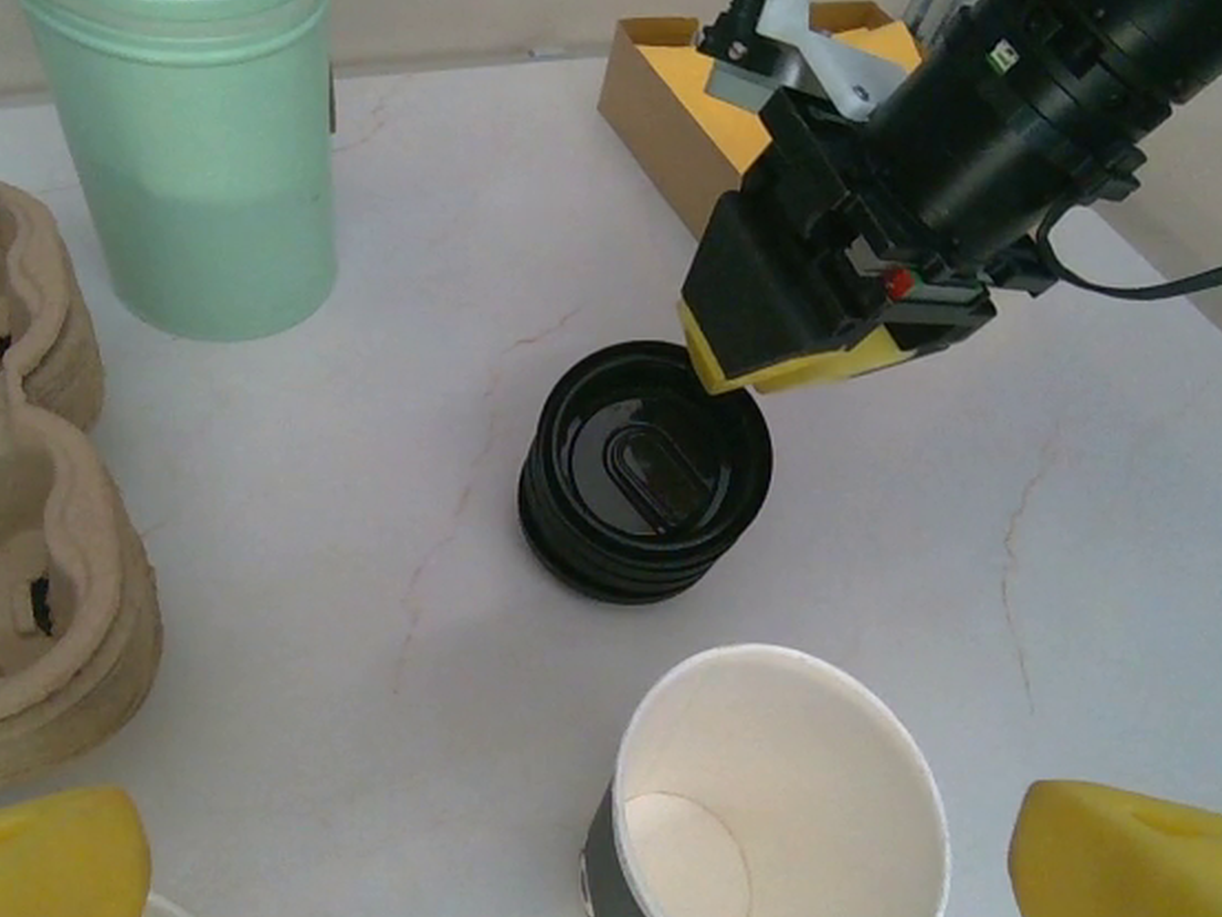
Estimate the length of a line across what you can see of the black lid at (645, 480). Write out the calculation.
Actual size ≈ 8.6 cm
Endpoints: (544, 411), (732, 540)
Apparent size = √((732 − 544)² + (540 − 411)²) = 228 px
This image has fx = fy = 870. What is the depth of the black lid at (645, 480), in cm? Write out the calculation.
Depth = focal length × actual size / apparent size = 870 × 8.6 / 228 = 32.8 cm
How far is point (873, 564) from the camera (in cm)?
40.0
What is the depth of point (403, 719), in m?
0.32
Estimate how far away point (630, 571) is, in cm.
33.1
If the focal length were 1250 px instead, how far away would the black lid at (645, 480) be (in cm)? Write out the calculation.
Depth = focal length × actual size / apparent size = 1250 × 8.6 / 228 = 47.1 cm
